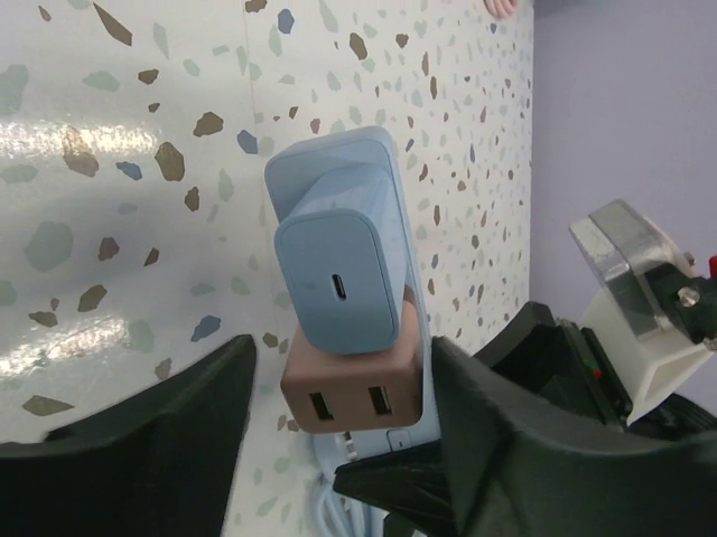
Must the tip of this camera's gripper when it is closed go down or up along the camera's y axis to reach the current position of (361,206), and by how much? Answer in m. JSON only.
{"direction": "up", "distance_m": 0.040}

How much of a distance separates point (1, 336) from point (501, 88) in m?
0.541

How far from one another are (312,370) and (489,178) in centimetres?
45.6

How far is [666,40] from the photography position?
55.5cm

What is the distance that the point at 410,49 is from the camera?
1.219 ft

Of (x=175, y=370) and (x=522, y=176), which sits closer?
(x=175, y=370)

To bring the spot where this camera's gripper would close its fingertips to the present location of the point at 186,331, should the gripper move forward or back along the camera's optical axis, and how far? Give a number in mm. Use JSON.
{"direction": "forward", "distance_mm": 81}

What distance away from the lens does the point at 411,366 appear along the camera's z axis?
12.1cm

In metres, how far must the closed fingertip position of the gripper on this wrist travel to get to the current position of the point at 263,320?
0.133

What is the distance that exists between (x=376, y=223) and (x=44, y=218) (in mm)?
150

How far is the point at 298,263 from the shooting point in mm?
111

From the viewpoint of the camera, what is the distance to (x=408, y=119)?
1.239 ft

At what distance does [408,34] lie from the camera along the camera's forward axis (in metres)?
0.367

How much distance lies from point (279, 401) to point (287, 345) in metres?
0.037

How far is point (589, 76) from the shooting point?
0.611 metres

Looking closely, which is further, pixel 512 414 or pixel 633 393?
pixel 633 393

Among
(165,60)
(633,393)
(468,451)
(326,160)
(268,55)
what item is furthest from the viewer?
(268,55)

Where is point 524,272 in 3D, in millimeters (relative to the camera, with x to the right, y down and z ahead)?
(242, 0, 664)

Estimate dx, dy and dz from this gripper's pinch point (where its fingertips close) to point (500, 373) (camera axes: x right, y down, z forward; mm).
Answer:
(74, 25, 64)

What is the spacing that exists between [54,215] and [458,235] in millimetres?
376

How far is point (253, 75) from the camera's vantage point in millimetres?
248

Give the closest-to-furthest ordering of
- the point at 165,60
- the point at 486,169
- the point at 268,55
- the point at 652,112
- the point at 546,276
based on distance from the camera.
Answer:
the point at 165,60 → the point at 268,55 → the point at 486,169 → the point at 652,112 → the point at 546,276

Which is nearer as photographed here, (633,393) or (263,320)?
(633,393)

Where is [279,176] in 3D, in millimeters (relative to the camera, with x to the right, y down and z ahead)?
(-28, -31, 143)

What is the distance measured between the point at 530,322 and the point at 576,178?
532mm

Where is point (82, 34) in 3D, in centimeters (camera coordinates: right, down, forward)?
(-11.8, -9.9, 17.9)

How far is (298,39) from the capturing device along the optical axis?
0.272 m
